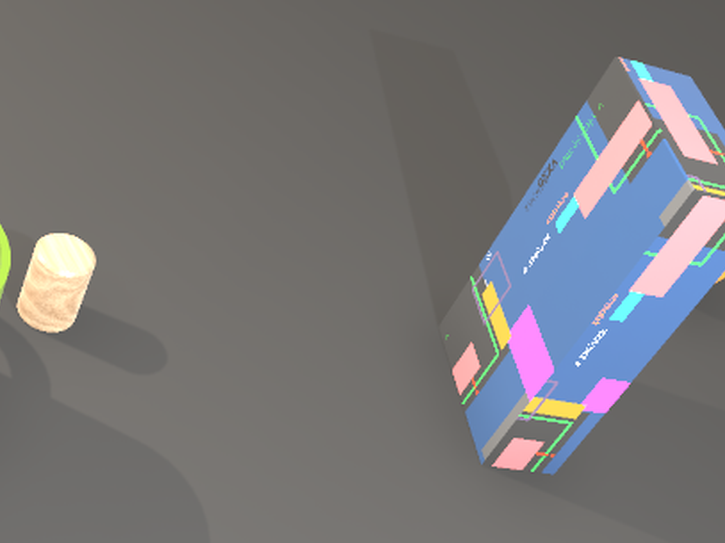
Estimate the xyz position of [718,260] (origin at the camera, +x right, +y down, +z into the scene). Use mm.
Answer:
(142, -4, 494)

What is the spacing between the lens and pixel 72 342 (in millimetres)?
516

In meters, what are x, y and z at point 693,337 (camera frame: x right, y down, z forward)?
(0.192, 0.038, 0.719)

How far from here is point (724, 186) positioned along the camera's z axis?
0.476 meters

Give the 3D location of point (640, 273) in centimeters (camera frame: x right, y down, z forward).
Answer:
(11.0, 0.1, 49.1)

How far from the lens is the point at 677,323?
0.518 m

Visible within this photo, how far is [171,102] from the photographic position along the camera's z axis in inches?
26.62

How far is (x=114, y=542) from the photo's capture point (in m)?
0.452

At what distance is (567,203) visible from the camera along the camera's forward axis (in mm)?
539

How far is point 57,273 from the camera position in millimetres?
491

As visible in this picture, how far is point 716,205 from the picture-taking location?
472 millimetres

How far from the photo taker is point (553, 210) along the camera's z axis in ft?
1.799
